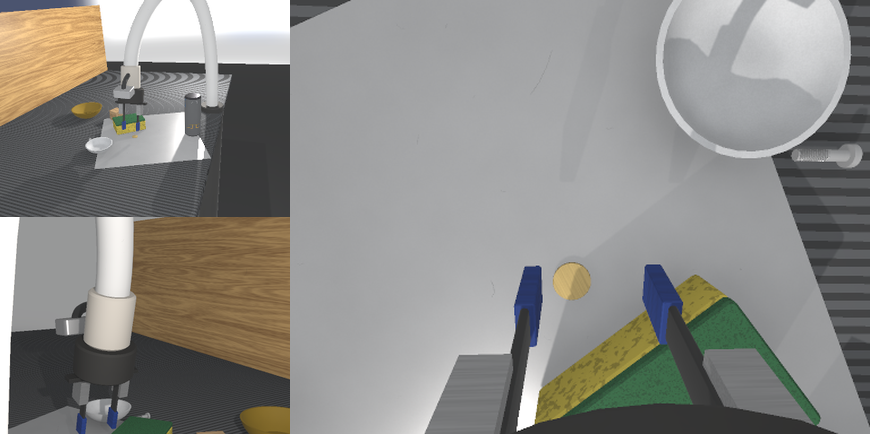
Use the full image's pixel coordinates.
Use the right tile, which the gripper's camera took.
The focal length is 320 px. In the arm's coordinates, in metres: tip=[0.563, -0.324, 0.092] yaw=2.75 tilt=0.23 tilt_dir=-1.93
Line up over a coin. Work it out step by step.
Coin: at (571, 280)
Spot straight below the gripper: (588, 266)
Error right in the picture ≈ -0.009 m
Error up in the picture ≈ -0.007 m
Picture right, in the arm's axes = (cos(yaw), sin(yaw)) = (cos(2.75), sin(2.75)) = (-0.924, 0.382)
Picture up, in the arm's axes = (-sin(yaw), cos(yaw)) = (-0.382, -0.924)
Move = error right × picture right + error up × picture up = -0.009 × (-0.924, 0.382) + (-0.007) × (-0.382, -0.924) = (0.011, 0.003) m
New position = tip + move = (0.563, -0.324) + (0.011, 0.003) = (0.574, -0.321) m
Distance to move = √(0.011² + 0.003²) = 0.011 m
Lined up to begin with (within 0.02 m)? 0.011 < 0.02, so yes
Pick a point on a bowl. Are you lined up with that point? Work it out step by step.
Bowl: at (752, 71)
Spot straight below the gripper: (588, 266)
Error right in the picture ≈ 0.077 m
Error up in the picture ≈ 0.094 m
Picture right, in the arm's axes = (cos(yaw), sin(yaw)) = (cos(2.75), sin(2.75)) = (-0.924, 0.382)
Picture up, in the arm's axes = (-sin(yaw), cos(yaw)) = (-0.382, -0.924)
Move = error right × picture right + error up × picture up = 0.077 × (-0.924, 0.382) + 0.094 × (-0.382, -0.924) = (-0.107, -0.057) m
New position = tip + move = (0.563, -0.324) + (-0.107, -0.057) = (0.456, -0.381) m
Distance to move = √((-0.107)² + (-0.057)²) = 0.121 m
Lined up (within 0.02 m)? 0.121 ≥ 0.02, so no
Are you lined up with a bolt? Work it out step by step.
Bolt: at (840, 156)
Spot straight below the gripper: (588, 266)
Error right in the picture ≈ 0.120 m
Error up in the picture ≈ 0.055 m
Picture right, in the arm's axes = (cos(yaw), sin(yaw)) = (cos(2.75), sin(2.75)) = (-0.924, 0.382)
Picture up, in the arm's axes = (-sin(yaw), cos(yaw)) = (-0.382, -0.924)
Move = error right × picture right + error up × picture up = 0.120 × (-0.924, 0.382) + 0.055 × (-0.382, -0.924) = (-0.132, -0.005) m
New position = tip + move = (0.563, -0.324) + (-0.132, -0.005) = (0.431, -0.329) m
Distance to move = √((-0.132)² + (-0.005)²) = 0.132 m
Lined up (within 0.02 m)? 0.132 ≥ 0.02, so no
